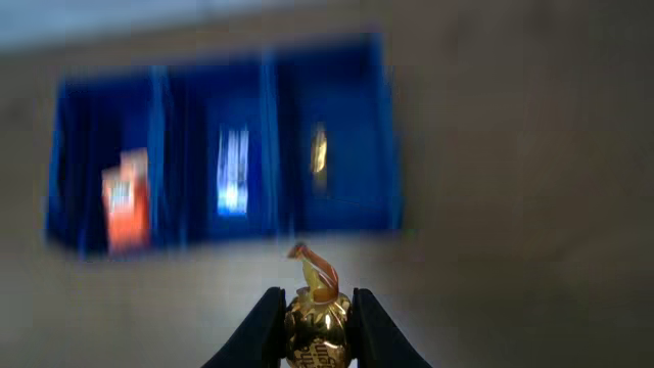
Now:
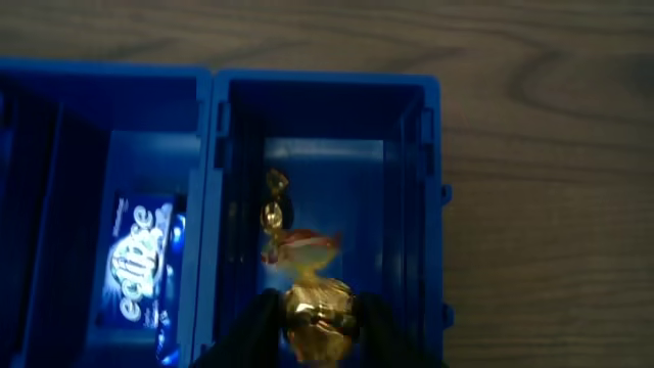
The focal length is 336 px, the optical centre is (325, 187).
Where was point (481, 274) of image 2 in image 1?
[449, 150]
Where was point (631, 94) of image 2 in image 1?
[543, 20]
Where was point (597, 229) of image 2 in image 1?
[529, 111]
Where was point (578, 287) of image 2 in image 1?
[520, 150]
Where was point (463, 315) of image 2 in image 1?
[440, 177]
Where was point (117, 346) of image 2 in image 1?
[226, 217]
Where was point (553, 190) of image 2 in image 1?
[494, 91]
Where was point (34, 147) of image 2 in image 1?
[179, 98]
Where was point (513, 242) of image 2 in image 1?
[469, 127]
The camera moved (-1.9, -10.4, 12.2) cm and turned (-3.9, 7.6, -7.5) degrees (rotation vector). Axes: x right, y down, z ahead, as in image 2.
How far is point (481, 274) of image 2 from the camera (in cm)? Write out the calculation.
In image 1: (449, 150)
Lens distortion: small
Corrected for the turn = (449, 150) rotated by (3.9, -7.6, 7.5) degrees = (406, 142)
Disparity in y = 142 - 274 = -132 px
Pixels from centre = 142 - 187 = -45 px
Depth = (focal length * move down - pixels from centre * move ahead) / disparity = (336 * (-10.4) - (-45) * 12.2) / (-132) = (-3494.4 - (-549)) / (-132) = -2945.4 / (-132) = 22.3 cm
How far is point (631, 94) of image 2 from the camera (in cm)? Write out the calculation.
In image 1: (543, 20)
Lens distortion: small
Corrected for the turn = (543, 20) rotated by (3.9, -7.6, 7.5) degrees = (510, 31)
Disparity in x = 510 - 631 = -121 px
Pixels from centre = 510 - 325 = 185 px
Depth = (focal length * move right - pixels from centre * move ahead) / disparity = (336 * (-1.9) - 185 * 12.2) / (-121) = (-638.4 - 2257) / (-121) = -2895.4 / (-121) = 23.9 cm
